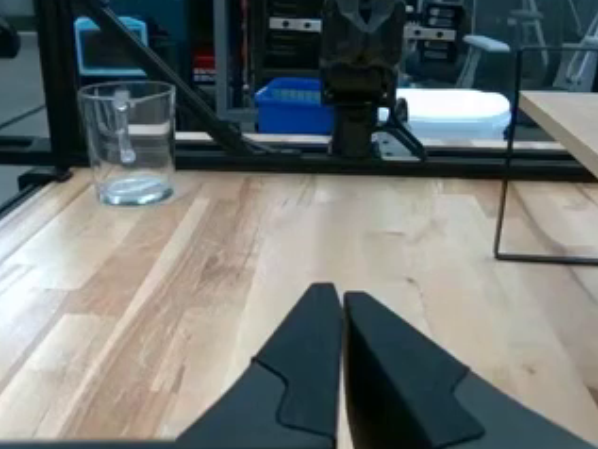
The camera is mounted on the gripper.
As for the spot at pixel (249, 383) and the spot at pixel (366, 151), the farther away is the spot at pixel (366, 151).
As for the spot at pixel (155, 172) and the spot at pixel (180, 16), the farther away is the spot at pixel (180, 16).
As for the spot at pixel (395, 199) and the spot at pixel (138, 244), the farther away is the spot at pixel (395, 199).
